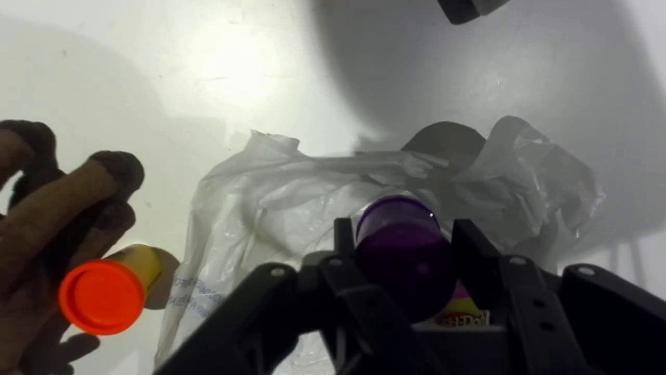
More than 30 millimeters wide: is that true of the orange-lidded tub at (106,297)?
Yes
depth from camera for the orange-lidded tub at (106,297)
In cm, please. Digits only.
25.0
